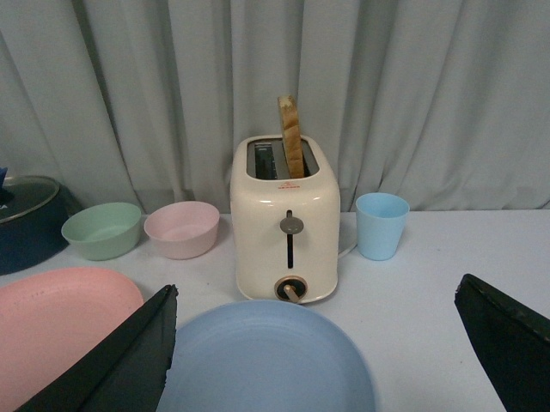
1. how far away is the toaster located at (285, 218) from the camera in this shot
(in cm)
35.5 centimeters.
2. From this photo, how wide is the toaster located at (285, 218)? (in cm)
12.1 centimeters.
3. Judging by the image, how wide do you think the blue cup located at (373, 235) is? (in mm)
66 millimeters.
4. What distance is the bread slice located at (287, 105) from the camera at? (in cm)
40.6 centimeters.
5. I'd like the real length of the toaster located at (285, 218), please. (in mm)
180 millimeters.
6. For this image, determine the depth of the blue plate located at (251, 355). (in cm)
36.9 centimeters.
